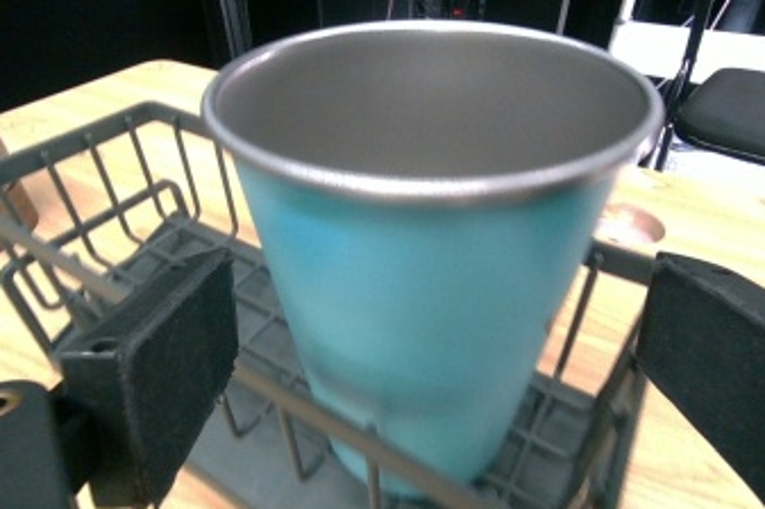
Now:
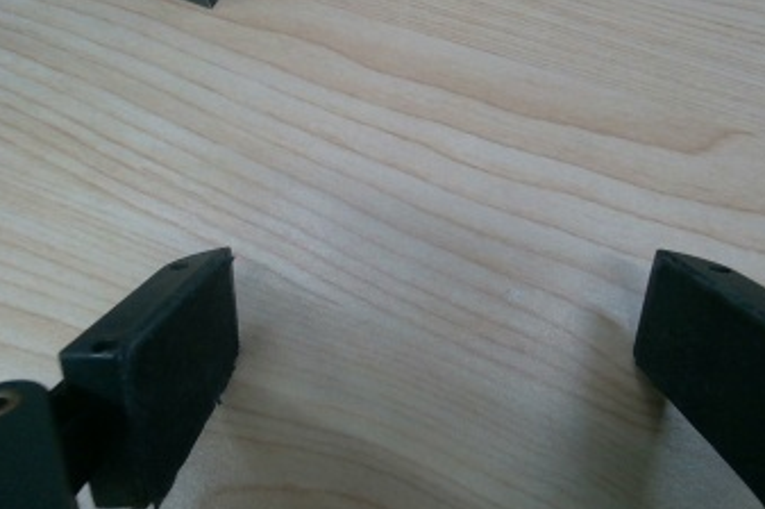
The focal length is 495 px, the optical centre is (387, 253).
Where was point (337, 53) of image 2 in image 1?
out of view
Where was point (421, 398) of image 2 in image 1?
out of view
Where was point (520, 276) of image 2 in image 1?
out of view
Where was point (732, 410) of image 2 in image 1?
on the gripper
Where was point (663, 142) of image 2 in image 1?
out of view
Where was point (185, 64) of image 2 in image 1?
out of view
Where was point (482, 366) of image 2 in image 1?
out of view
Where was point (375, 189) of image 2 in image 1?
out of view
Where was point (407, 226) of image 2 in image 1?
out of view
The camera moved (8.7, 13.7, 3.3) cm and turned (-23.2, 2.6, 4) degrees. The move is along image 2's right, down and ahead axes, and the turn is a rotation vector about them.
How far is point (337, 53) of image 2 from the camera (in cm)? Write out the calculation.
Same point in image 1: out of view, so can't triangulate
Depth by eye ≈ 14.2 cm
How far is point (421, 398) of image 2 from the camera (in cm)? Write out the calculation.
Same point in image 1: out of view, so can't triangulate
Depth by eye ≈ 9.7 cm
